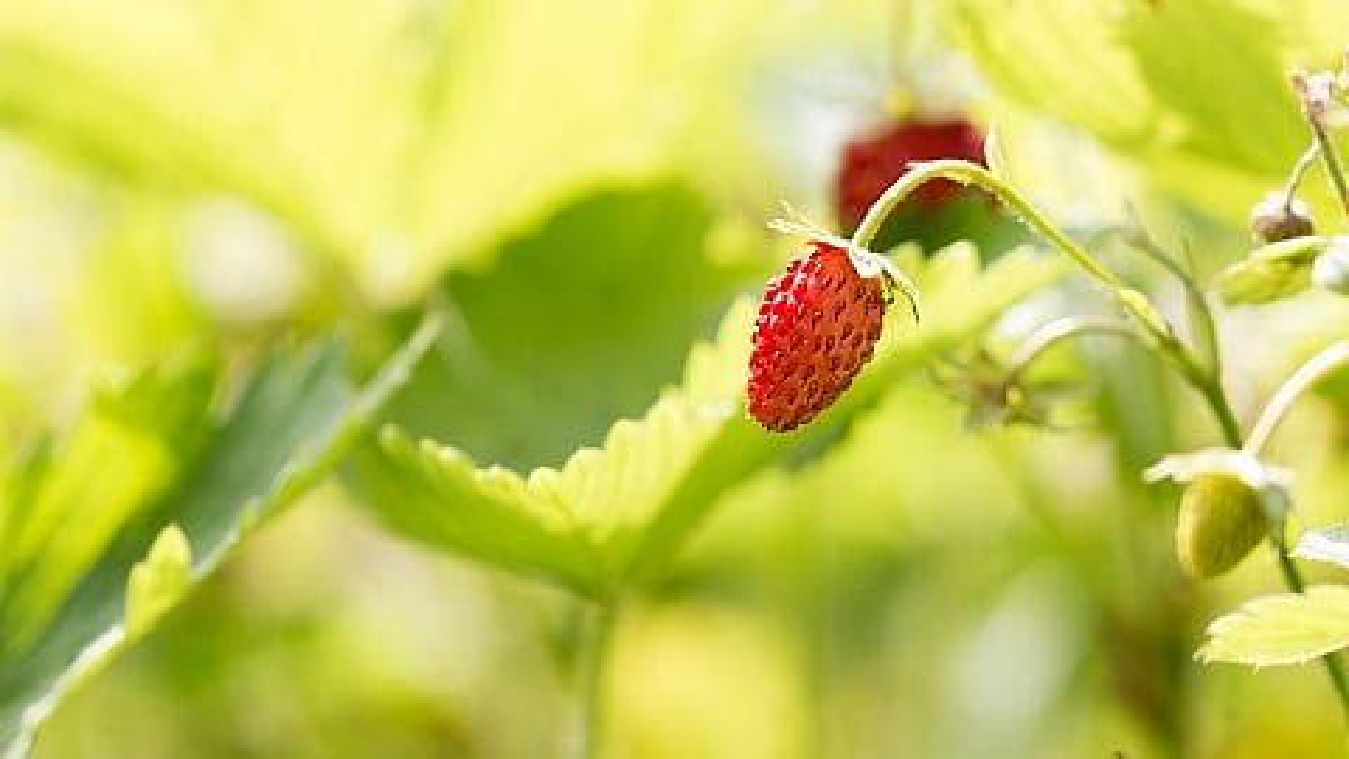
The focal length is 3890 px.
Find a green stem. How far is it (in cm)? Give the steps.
Pixel: (993, 189)
Endpoints: (889, 186), (1122, 285)
Apparent size = √((1122 − 889)² + (285 − 186)²) = 253 px
True size ≈ 1.9 cm
Depth = focal length × true size ÷ apparent size = 3890 × 1.9 ÷ 253 = 29.2 cm
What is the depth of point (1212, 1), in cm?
33.6
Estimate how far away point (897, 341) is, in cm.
34.4
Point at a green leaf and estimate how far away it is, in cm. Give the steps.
Pixel: (664, 451)
Endpoints: (422, 541), (1058, 271)
Apparent size = √((1058 − 422)² + (541 − 271)²) = 691 px
True size ≈ 6.0 cm
Depth = focal length × true size ÷ apparent size = 3890 × 6.0 ÷ 691 = 33.8 cm
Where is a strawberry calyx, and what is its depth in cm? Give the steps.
Pixel: (858, 260)
Endpoints: (774, 220), (917, 296)
Apparent size = √((917 − 774)² + (296 − 220)²) = 162 px
True size ≈ 1.2 cm
Depth = focal length × true size ÷ apparent size = 3890 × 1.2 ÷ 162 = 28.8 cm
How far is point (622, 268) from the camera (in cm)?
41.2
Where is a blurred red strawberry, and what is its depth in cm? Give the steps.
Pixel: (895, 158)
Endpoints: (836, 192), (979, 133)
Apparent size = √((979 − 836)² + (192 − 133)²) = 155 px
True size ≈ 1.5 cm
Depth = focal length × true size ÷ apparent size = 3890 × 1.5 ÷ 155 = 37.6 cm
